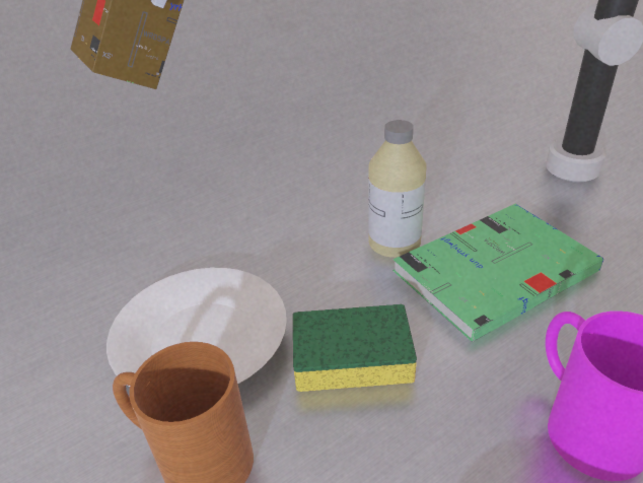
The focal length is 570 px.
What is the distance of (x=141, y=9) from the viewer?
1.838 ft

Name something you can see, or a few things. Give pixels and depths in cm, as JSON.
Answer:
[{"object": "bottle", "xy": [397, 192], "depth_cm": 61.3}, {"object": "box", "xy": [125, 17], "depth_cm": 55.5}, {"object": "plate", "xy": [201, 316], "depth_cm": 60.4}, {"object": "mug", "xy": [202, 442], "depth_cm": 39.6}]

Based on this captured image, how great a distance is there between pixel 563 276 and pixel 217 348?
380 millimetres

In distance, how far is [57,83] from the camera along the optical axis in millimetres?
1138

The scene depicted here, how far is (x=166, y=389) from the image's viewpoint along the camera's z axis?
450mm

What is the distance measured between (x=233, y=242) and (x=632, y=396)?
0.468m

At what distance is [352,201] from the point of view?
765 mm

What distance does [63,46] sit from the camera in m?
1.312

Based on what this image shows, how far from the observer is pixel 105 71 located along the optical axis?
57.1 cm

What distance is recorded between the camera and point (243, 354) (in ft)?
1.828

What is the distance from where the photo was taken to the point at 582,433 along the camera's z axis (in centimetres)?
42.8

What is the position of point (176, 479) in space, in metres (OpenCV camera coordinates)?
(-0.107, 0.177, 0.424)

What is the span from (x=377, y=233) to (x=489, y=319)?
16.5cm

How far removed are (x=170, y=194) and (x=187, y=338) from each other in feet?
0.935

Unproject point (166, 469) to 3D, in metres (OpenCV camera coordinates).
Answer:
(-0.114, 0.168, 0.420)
